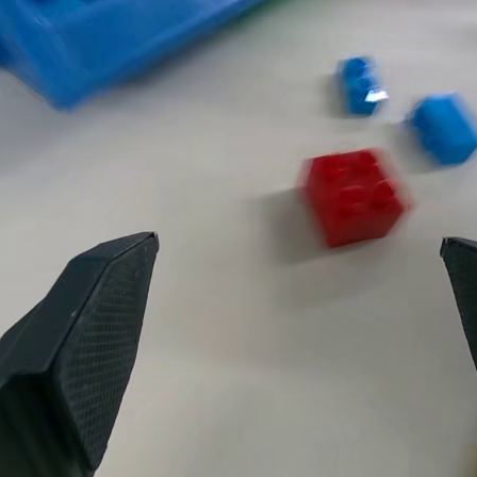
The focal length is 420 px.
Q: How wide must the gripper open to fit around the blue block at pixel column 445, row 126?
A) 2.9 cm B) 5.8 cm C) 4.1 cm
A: A) 2.9 cm
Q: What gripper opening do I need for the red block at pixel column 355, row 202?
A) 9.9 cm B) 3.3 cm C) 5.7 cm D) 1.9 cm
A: B) 3.3 cm
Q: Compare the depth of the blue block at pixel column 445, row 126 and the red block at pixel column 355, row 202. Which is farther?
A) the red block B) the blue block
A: B) the blue block
